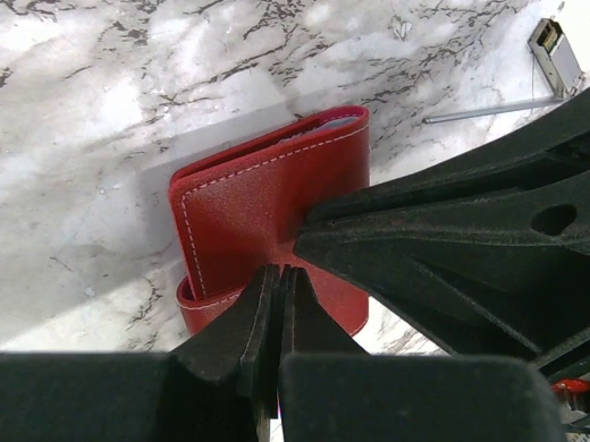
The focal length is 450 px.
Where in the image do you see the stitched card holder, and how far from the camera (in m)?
(260,198), 0.142 m

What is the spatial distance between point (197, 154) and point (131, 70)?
0.033 meters

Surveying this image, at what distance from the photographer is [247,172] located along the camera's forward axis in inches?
5.34

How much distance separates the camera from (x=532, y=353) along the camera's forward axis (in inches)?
4.79

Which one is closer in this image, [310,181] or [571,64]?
[310,181]

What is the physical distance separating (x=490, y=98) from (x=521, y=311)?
134 millimetres

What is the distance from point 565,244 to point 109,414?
3.69 inches

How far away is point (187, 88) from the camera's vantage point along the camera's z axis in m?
0.130

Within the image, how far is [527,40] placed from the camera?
0.214m

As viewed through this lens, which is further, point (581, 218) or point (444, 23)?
point (444, 23)

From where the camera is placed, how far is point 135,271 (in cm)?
14.9

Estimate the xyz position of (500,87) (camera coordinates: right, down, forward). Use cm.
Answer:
(10.3, -6.7, 22.0)

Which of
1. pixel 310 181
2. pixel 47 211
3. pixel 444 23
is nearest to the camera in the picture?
pixel 47 211

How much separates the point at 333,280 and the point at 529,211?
0.087 m

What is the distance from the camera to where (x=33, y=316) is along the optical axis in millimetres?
136

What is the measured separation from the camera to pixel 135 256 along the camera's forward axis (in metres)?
0.147

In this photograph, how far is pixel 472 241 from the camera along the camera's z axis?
11.0 cm

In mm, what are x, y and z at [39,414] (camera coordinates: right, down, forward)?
(-18, 14, 31)

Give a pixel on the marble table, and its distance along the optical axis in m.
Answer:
(51, 113), 0.114 m
